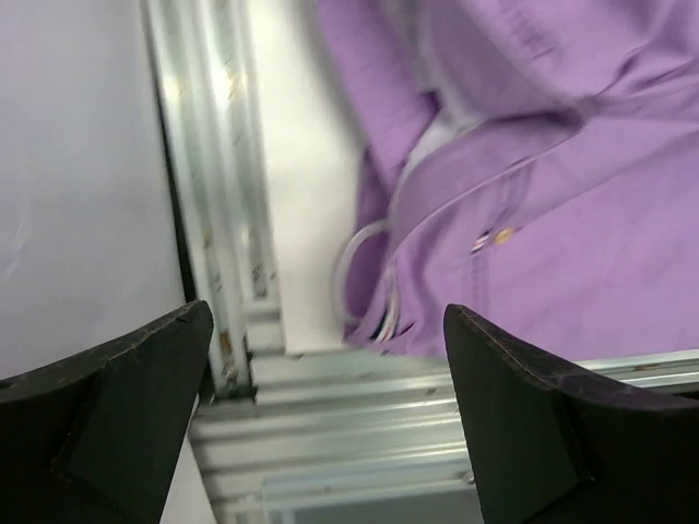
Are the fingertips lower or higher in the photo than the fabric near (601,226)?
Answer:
lower
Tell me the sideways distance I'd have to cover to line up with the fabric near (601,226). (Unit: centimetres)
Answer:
18.7cm to the right
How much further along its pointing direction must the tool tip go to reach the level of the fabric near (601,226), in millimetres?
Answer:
approx. 131mm
